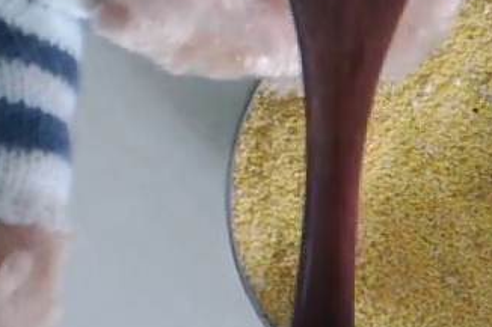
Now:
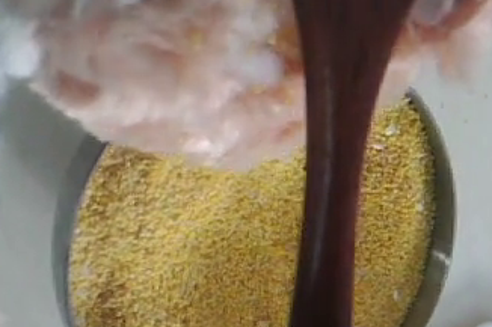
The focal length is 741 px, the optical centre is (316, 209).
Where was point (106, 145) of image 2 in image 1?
[247, 106]
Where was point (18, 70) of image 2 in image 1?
[66, 7]
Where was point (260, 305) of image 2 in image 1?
[446, 260]
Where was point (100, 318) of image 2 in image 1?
[278, 278]
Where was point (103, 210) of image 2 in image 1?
[260, 170]
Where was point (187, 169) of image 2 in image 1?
hidden
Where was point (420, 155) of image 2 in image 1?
out of view
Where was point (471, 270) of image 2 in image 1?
out of view
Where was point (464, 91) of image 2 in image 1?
out of view
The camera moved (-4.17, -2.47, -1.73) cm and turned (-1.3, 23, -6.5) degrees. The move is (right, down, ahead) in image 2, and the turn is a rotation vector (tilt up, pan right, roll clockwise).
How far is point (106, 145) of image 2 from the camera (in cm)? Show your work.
Match in image 1: (247, 106)
Lens distortion: small
Corrected for the turn = (247, 106) rotated by (1.3, -23, 6.5) degrees = (-68, 48)
Shift in x = -68 - 106 = -174 px
Pixels from centre = -68 - 316 = -384 px
Depth = (focal length · move right - pixels from centre · move ahead) / shift = (741 · (-4.17) - (-384) · (-1.73)) / (-174) = (-3089.97 - 664.32) / (-174) = -3754.29 / (-174) = 21.6 cm
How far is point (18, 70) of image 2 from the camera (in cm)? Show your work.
Match in image 1: (66, 7)
Lens distortion: small
Corrected for the turn = (66, 7) rotated by (1.3, -23, 6.5) degrees = (-310, -121)
Shift in x = -310 - 18 = -328 px
Pixels from centre = -310 - 316 = -626 px
Depth = (focal length · move right - pixels from centre · move ahead) / shift = (741 · (-4.17) - (-626) · (-1.73)) / (-328) = (-3089.97 - 1082.98) / (-328) = -4172.95 / (-328) = 12.7 cm
